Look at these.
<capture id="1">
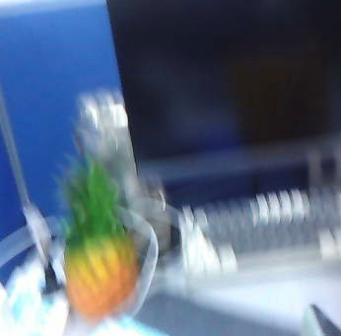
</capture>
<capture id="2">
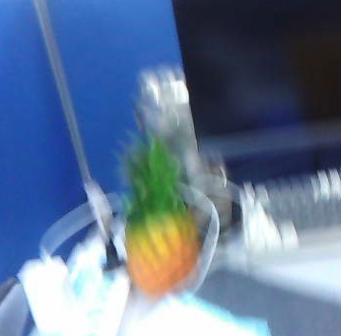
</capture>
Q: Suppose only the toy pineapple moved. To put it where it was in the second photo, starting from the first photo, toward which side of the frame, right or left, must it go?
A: Right.
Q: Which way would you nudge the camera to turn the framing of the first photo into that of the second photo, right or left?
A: Left.
